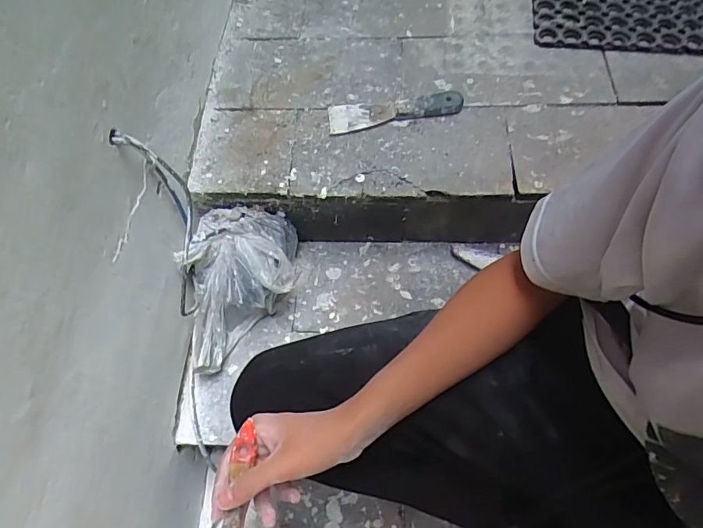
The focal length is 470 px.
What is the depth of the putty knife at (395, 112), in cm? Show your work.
Opposite edges: (328, 121), (463, 103)
Physical size parallel to the image plane ~ 19.6 cm
Size in the image = sqrt((463 - 328)**2 + (121 - 103)**2) = 136 px
Distance = focal length * physical size / size in the image = 470 * 19.6 / 136 = 67.7 cm
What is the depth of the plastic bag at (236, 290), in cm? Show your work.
Opposite edges: (216, 208), (216, 373)
Physical size parallel to the image plane ~ 22.4 cm
Size in the image = 373 - 208 = 165 px
Distance = focal length * physical size / size in the image = 470 * 22.4 / 165 = 63.8 cm
